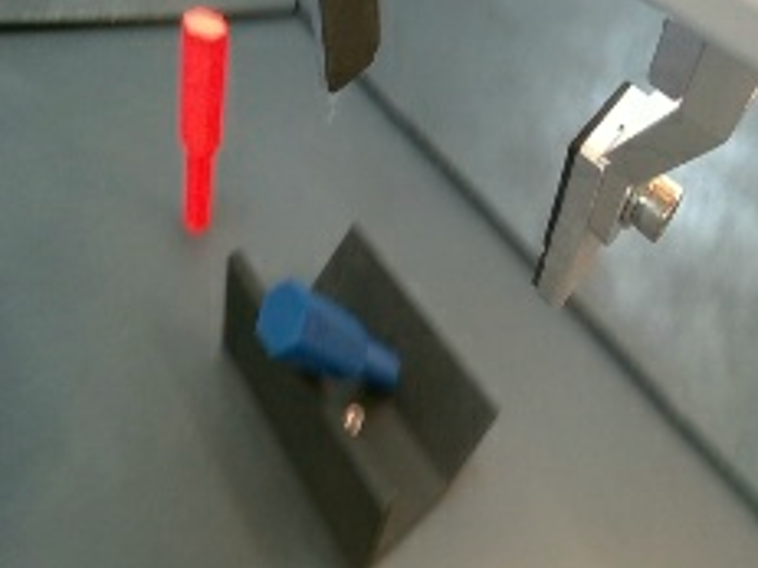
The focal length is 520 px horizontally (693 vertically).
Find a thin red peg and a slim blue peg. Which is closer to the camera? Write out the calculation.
Thin red peg: at (201, 116), depth ~ 28.0 cm
Slim blue peg: at (333, 339), depth ~ 21.1 cm
Depths: 21.1 < 28.0
Closer to the camera: slim blue peg
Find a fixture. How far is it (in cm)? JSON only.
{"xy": [411, 444], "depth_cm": 26.9}
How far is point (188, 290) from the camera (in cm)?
29.3
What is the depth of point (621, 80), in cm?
41.6
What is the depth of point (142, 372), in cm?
25.3
